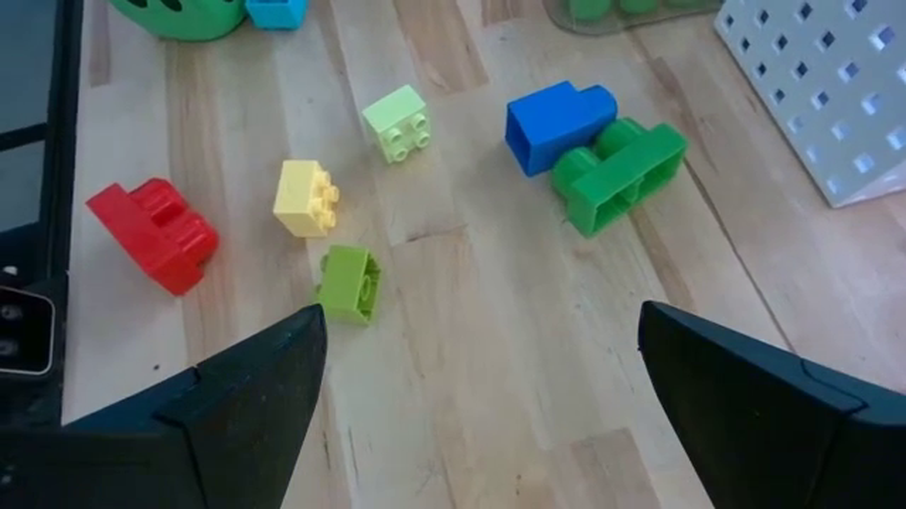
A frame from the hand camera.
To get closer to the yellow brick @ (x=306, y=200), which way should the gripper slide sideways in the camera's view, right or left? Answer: Left
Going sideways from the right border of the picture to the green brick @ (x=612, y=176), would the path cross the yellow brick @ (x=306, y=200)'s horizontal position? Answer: No
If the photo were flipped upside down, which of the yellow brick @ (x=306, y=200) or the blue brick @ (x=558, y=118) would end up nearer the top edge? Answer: The yellow brick
